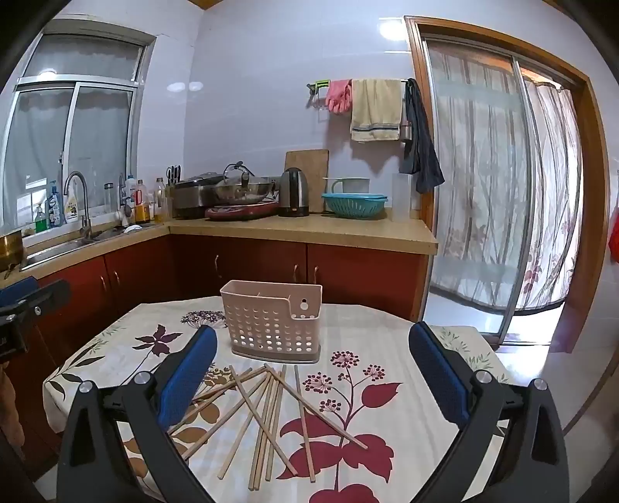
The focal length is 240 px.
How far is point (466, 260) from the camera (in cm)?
124.1
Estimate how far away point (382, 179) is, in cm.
113.4
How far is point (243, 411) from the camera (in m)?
0.309
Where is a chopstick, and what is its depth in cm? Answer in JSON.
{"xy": [319, 414], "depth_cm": 30.8}
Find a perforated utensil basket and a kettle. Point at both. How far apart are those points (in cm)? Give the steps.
Perforated utensil basket: at (271, 320), depth ≈ 40.7 cm
Kettle: at (293, 182), depth ≈ 101.2 cm
Gap in the image plane ≈ 45.3 cm
Depth gap = 101.2 − 40.7 = 60.5 cm
Total distance = √(gap in the image plane² + depth gap²) = √(45.3² + 60.5²) = 75.6 cm
